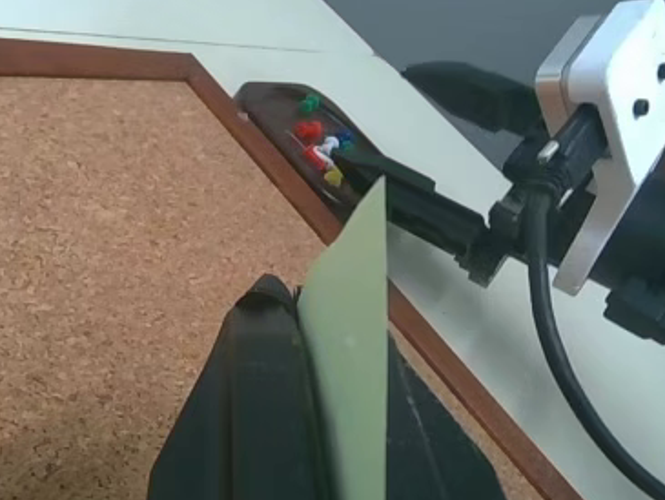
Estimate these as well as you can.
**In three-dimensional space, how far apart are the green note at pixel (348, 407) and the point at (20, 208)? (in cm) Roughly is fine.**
15 cm

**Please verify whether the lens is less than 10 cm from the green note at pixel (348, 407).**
yes

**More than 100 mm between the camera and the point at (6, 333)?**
yes

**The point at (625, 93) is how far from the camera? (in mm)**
239 mm

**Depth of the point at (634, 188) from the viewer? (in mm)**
257 mm

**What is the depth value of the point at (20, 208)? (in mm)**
186 mm

